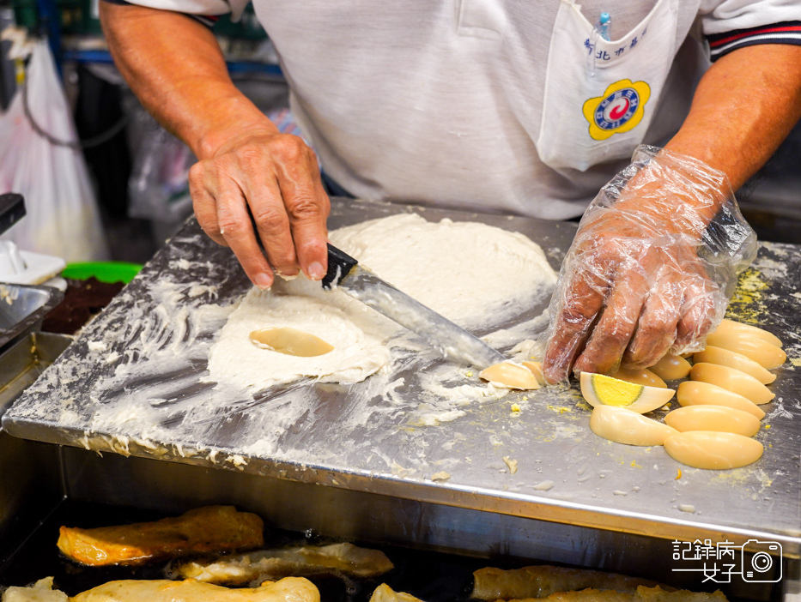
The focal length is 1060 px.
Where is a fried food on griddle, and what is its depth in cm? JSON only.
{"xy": [286, 564], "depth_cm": 67.2}
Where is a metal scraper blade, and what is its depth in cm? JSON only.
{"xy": [405, 311], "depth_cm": 71.7}
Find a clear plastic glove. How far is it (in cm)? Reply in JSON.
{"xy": [646, 267], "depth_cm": 65.0}
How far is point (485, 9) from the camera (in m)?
0.76
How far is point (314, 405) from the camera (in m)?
0.66
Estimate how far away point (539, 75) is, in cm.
78.4
